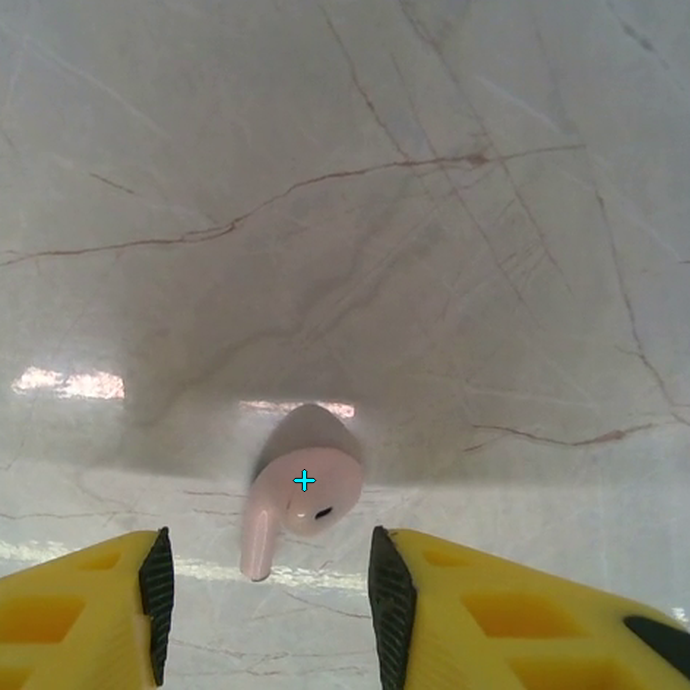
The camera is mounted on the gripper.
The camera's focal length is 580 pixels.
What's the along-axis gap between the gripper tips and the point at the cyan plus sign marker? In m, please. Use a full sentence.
The remaining forward travel before the fingers are even with the point at the cyan plus sign marker is 0.012 metres.
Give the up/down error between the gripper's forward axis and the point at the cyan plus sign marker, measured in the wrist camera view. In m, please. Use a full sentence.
In the gripper frame, the point at the cyan plus sign marker's up/down displacement from the approach line is 0.006 metres up.
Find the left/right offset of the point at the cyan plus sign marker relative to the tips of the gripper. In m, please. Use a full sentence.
To be in line with the point at the cyan plus sign marker, the fingertips should slide 0.006 metres to the right.
